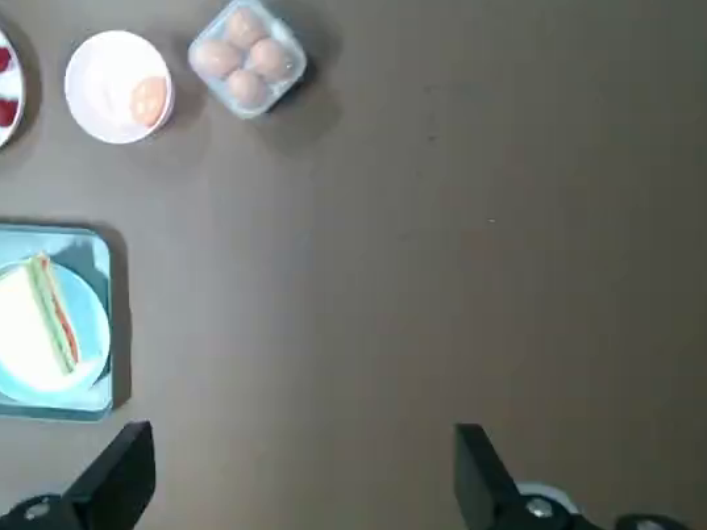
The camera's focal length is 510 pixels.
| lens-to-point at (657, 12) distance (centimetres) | 55.2 |
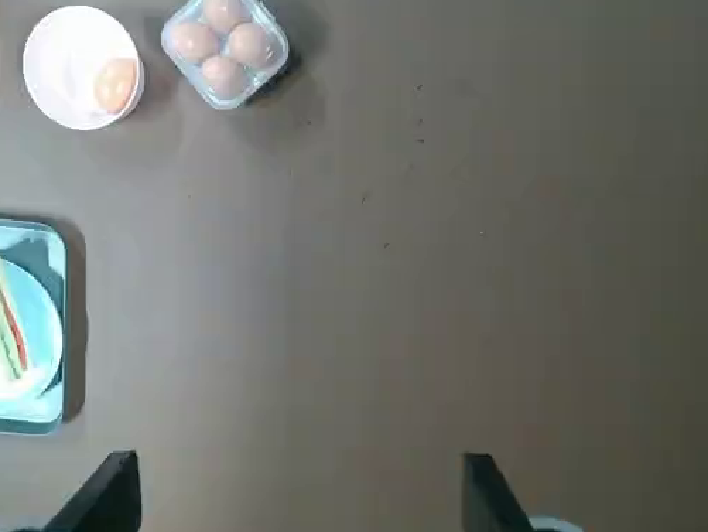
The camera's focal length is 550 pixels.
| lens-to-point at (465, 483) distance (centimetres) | 13.1 |
